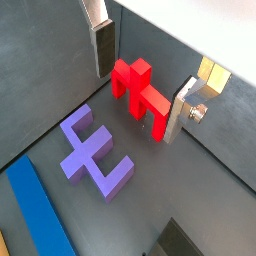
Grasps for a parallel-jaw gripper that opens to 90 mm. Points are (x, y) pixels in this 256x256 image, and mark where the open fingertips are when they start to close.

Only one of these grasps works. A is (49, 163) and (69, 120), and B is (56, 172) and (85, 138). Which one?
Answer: B

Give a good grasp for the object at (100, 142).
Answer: [[61, 185], [83, 136]]

